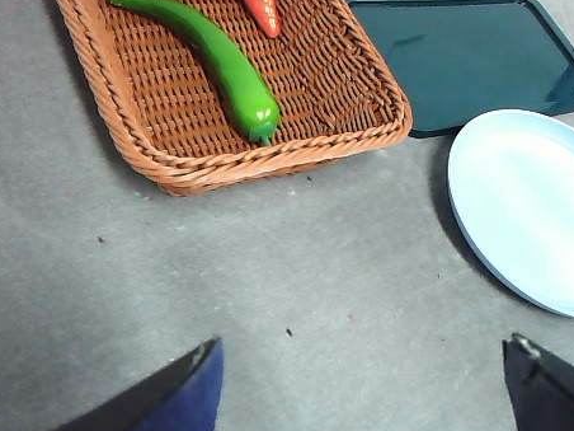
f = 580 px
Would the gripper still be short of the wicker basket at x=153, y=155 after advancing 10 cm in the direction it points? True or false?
true

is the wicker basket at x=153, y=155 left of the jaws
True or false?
true

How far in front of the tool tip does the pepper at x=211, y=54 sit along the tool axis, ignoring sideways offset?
30 cm

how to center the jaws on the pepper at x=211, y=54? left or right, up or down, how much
left 11 cm, up 5 cm

